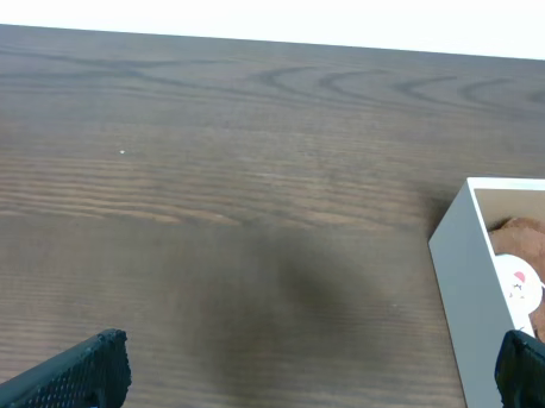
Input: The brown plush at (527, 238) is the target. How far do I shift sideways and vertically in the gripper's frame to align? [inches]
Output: Right by 6.8 inches / down by 3.1 inches
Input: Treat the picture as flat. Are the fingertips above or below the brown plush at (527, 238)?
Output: Below
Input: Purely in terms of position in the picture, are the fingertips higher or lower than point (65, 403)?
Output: Higher
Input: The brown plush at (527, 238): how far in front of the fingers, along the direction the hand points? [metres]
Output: 0.195 metres
